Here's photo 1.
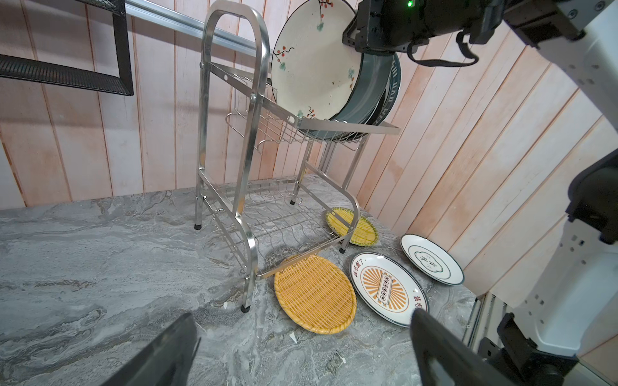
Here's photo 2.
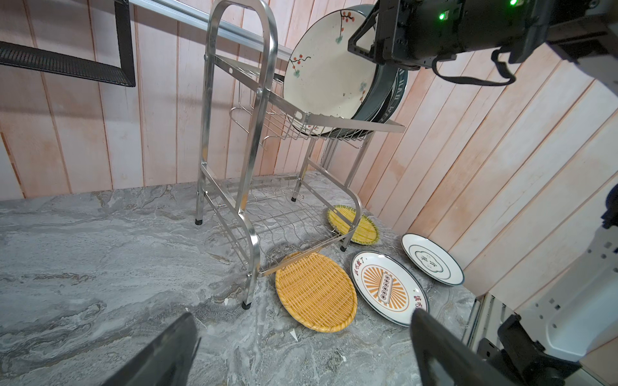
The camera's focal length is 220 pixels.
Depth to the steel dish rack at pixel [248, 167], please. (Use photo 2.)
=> about 311 mm
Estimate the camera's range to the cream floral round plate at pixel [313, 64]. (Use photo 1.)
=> about 397 mm
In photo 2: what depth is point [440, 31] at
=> about 229 mm
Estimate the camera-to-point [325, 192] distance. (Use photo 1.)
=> about 877 mm
